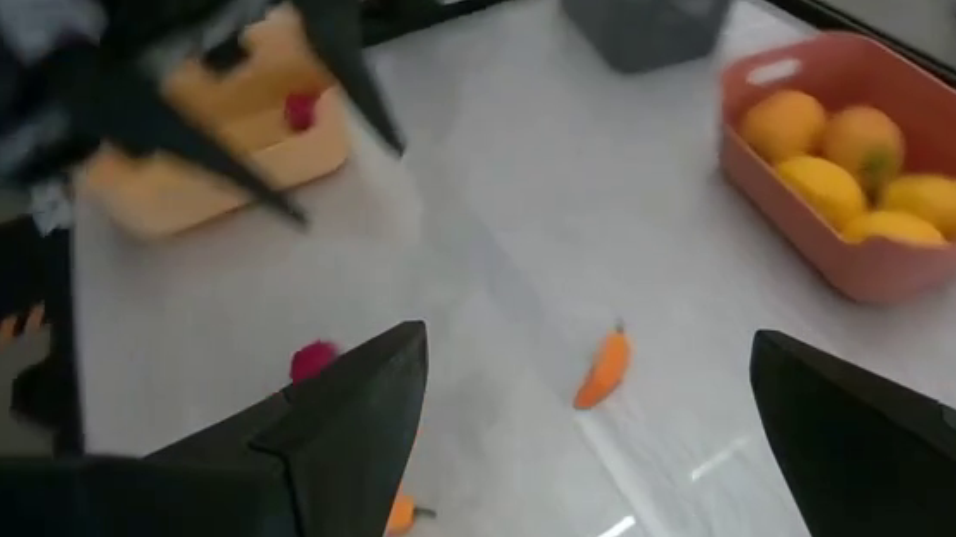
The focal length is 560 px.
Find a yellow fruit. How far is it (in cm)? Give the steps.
Position in the image: (819, 179)
Edge pixels: (796, 158), (858, 215)
Size in pixels = √((858 − 796)² + (215 − 158)²) = 84 px
Physical size ≈ 5.7 cm
Depth = focal length × physical size ÷ size in pixels = 560 × 5.7 ÷ 84 = 38.0 cm
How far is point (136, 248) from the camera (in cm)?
42.9
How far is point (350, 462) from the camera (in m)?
0.072
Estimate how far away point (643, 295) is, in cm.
38.7
